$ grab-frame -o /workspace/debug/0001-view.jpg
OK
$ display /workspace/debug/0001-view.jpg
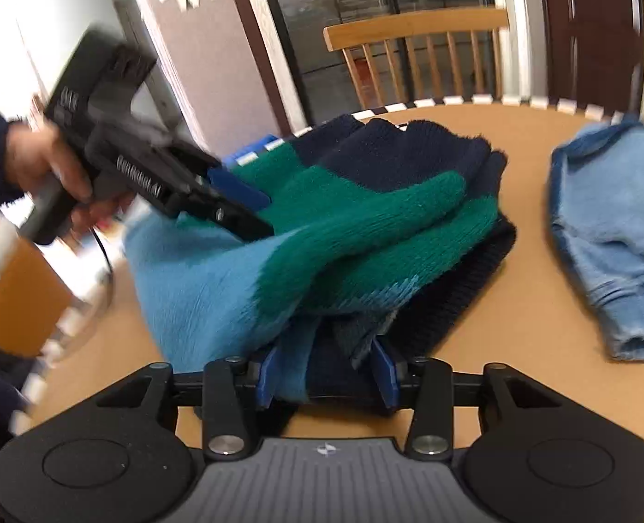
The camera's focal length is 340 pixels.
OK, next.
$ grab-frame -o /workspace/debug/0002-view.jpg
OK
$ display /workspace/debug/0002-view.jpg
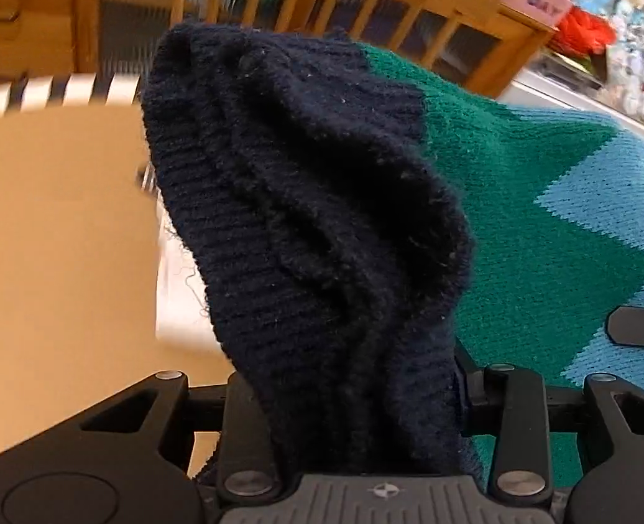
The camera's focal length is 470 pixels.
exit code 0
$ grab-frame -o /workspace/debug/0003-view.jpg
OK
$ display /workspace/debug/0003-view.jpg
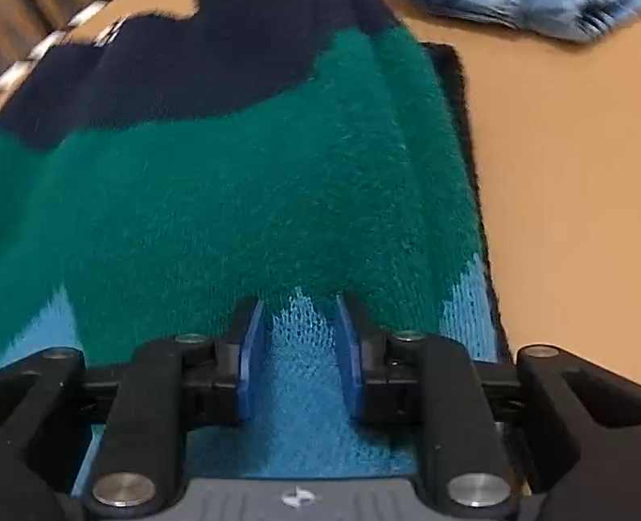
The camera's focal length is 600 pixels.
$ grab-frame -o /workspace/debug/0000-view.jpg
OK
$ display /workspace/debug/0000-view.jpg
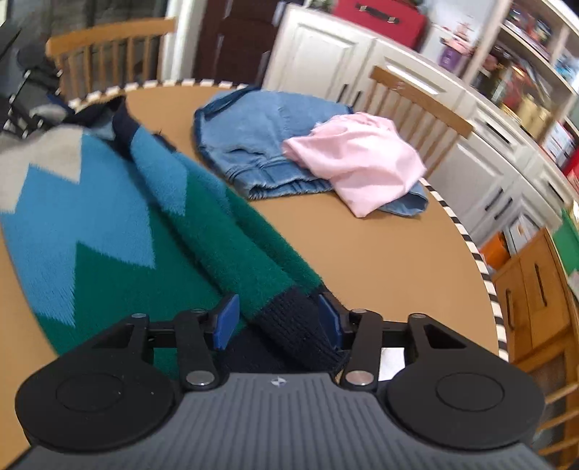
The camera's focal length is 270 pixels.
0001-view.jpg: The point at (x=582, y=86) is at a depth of 1443 mm.
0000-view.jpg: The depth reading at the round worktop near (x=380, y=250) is 319 mm.
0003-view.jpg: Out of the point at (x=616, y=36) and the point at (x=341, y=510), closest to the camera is the point at (x=341, y=510).
